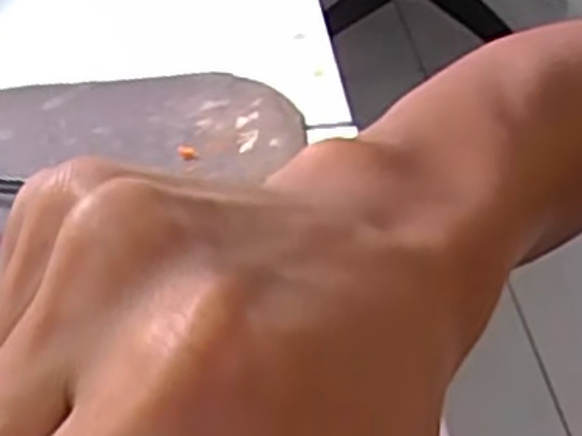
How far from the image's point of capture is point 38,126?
0.342 meters

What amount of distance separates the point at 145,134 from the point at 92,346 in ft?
0.689

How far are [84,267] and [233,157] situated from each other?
196 mm

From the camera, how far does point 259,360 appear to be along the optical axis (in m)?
0.127

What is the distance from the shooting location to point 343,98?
13.71 inches

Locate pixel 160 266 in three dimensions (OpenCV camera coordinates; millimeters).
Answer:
(-19, 7, 134)

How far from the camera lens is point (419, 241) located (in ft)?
0.646

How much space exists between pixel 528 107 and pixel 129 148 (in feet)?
0.440

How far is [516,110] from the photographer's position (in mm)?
284

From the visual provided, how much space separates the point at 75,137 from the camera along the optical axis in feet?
1.103

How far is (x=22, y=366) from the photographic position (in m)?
0.137

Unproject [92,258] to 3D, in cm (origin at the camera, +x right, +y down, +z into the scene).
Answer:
(-2.9, 0.6, 13.4)

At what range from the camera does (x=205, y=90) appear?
1.157ft

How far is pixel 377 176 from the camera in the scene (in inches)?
8.46

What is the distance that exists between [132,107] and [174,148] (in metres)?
0.028

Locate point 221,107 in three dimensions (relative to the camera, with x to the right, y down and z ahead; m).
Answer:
(-0.026, -0.041, 0.347)
